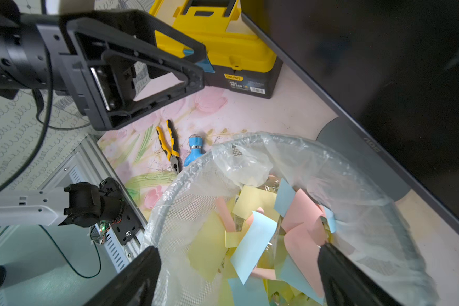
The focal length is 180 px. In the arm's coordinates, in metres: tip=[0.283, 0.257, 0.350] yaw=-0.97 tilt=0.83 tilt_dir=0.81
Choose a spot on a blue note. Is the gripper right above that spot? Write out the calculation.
Blue note: at (250, 299)
Where the gripper would land: (262, 234)
Offset right in the image: about -0.016 m
Offset up in the image: about -0.067 m
Image right, in the arm's axes = (cos(yaw), sin(yaw)) = (cos(-0.97), sin(-0.97)) = (0.565, -0.825)
Image up, in the arm's axes = (-sin(yaw), cos(yaw)) = (0.825, 0.565)
Move = offset right * image right + offset up * image up = -0.016 * (0.565, -0.825) + (-0.067) * (0.825, 0.565) = (-0.064, -0.025) m
Goal = tip + move = (0.283, 0.257) + (-0.064, -0.025) = (0.219, 0.232) m
Distance to move = sqrt((-0.064)^2 + (-0.025)^2) = 0.069 m
Lined up (within 0.02 m)? 0.069 >= 0.02, so no
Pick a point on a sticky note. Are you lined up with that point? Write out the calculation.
Sticky note: at (250, 249)
Where the gripper would land: (262, 234)
Offset right in the image: about -0.015 m
Offset up in the image: about -0.017 m
Image right, in the arm's axes = (cos(yaw), sin(yaw)) = (cos(-0.97), sin(-0.97)) = (0.565, -0.825)
Image up, in the arm's axes = (-sin(yaw), cos(yaw)) = (0.825, 0.565)
Move = offset right * image right + offset up * image up = -0.015 * (0.565, -0.825) + (-0.017) * (0.825, 0.565) = (-0.022, 0.003) m
Goal = tip + move = (0.283, 0.257) + (-0.022, 0.003) = (0.261, 0.260) m
Distance to move = sqrt((-0.022)^2 + 0.003^2) = 0.022 m
Lined up (within 0.02 m)? 0.022 >= 0.02, so no
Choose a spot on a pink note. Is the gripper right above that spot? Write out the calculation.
Pink note: at (302, 250)
Where the gripper would land: (262, 234)
Offset right in the image: about 0.053 m
Offset up in the image: about -0.020 m
Image right, in the arm's axes = (cos(yaw), sin(yaw)) = (cos(-0.97), sin(-0.97)) = (0.565, -0.825)
Image up, in the arm's axes = (-sin(yaw), cos(yaw)) = (0.825, 0.565)
Move = offset right * image right + offset up * image up = 0.053 * (0.565, -0.825) + (-0.020) * (0.825, 0.565) = (0.013, -0.055) m
Goal = tip + move = (0.283, 0.257) + (0.013, -0.055) = (0.296, 0.202) m
Distance to move = sqrt(0.013^2 + (-0.055)^2) = 0.057 m
Lined up (within 0.02 m)? 0.057 >= 0.02, so no
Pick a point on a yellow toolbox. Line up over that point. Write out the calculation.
Yellow toolbox: at (242, 67)
Where the gripper would land: (262, 234)
Offset right in the image: about -0.037 m
Offset up in the image: about 0.313 m
Image right, in the arm's axes = (cos(yaw), sin(yaw)) = (cos(-0.97), sin(-0.97)) = (0.565, -0.825)
Image up, in the arm's axes = (-sin(yaw), cos(yaw)) = (0.825, 0.565)
Move = offset right * image right + offset up * image up = -0.037 * (0.565, -0.825) + 0.313 * (0.825, 0.565) = (0.237, 0.207) m
Goal = tip + move = (0.283, 0.257) + (0.237, 0.207) = (0.520, 0.464) m
Distance to move = sqrt(0.237^2 + 0.207^2) = 0.315 m
Lined up before moving (within 0.02 m)? 0.315 >= 0.02, so no
